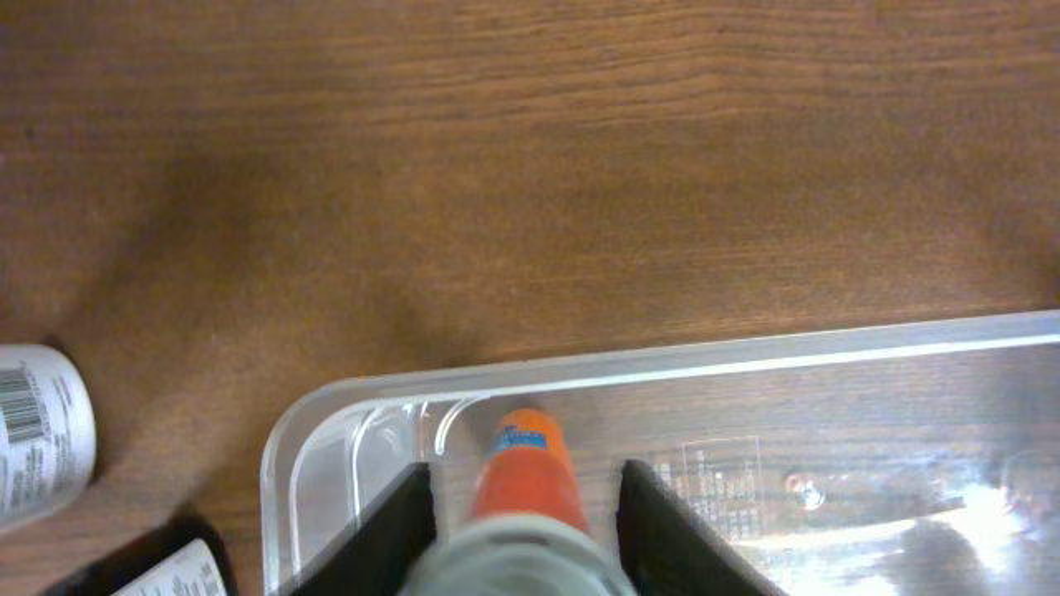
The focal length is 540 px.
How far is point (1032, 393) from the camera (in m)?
0.209
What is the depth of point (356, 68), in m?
0.219
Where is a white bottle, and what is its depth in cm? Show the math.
Location: (45, 408)
Endpoints: (48, 348), (48, 514)
Apparent size = 514 - 348 = 166 px
Actual size ~ 6.0 cm
Depth = focal length * actual size / apparent size = 540 * 6.0 / 166 = 19.5 cm
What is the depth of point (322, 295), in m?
0.214
